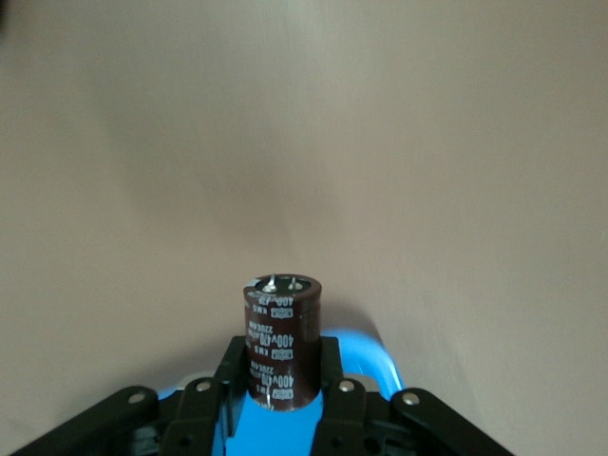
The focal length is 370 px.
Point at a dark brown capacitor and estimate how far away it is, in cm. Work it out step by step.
Pixel: (281, 342)
Endpoints: (282, 274), (282, 410)
Size in the image = 410 - 274 = 136 px
True size ≈ 5.1 cm
Distance = focal length · true size / size in the image = 370 · 5.1 / 136 = 13.9 cm
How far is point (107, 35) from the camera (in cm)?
26.1
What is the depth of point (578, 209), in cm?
24.7
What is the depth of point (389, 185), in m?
0.255
